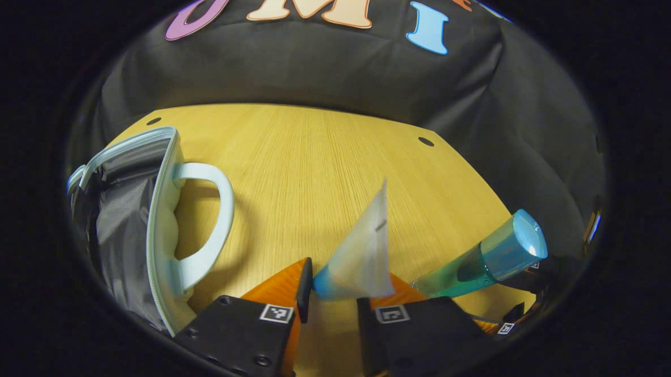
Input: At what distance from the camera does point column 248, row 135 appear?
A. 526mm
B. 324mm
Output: B
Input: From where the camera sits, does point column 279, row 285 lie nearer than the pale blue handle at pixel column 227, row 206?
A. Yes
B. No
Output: A
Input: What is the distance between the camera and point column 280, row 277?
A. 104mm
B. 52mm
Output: A
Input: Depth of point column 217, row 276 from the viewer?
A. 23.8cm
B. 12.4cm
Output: B
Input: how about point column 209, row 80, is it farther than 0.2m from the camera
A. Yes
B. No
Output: A
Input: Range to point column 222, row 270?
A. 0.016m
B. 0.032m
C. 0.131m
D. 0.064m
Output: C
